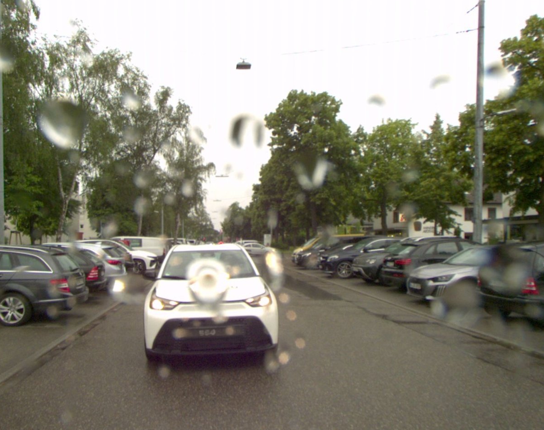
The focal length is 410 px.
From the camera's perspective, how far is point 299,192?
106 feet

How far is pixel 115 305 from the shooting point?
10.6 m

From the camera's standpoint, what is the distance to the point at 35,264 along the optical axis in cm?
713

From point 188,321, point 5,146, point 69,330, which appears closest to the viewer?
point 188,321

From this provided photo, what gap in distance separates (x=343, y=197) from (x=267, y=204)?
2230 centimetres

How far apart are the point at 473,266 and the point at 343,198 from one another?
2424 cm

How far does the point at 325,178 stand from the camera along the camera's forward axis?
30549 millimetres

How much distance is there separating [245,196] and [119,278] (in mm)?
58199

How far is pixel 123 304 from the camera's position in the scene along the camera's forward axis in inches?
420

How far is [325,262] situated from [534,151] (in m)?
8.93

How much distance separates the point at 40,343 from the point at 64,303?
85 centimetres

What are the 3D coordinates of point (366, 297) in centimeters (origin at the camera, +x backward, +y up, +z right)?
(-1288, -252, 272)

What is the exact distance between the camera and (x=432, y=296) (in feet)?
33.4

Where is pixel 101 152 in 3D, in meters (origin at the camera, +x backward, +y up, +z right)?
(-28.05, 4.33, -12.13)

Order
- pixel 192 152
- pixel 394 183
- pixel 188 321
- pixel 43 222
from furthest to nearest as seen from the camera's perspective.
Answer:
1. pixel 192 152
2. pixel 43 222
3. pixel 394 183
4. pixel 188 321

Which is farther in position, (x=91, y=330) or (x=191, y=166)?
(x=191, y=166)

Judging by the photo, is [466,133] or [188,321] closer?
[188,321]

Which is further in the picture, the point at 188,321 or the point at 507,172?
the point at 507,172

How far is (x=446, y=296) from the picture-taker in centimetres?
992

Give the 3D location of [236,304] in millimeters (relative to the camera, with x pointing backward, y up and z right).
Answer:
(-4951, -1084, -465)

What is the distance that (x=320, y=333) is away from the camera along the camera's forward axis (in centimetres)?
752

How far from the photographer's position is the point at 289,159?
3375cm

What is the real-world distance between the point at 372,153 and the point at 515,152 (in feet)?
61.0
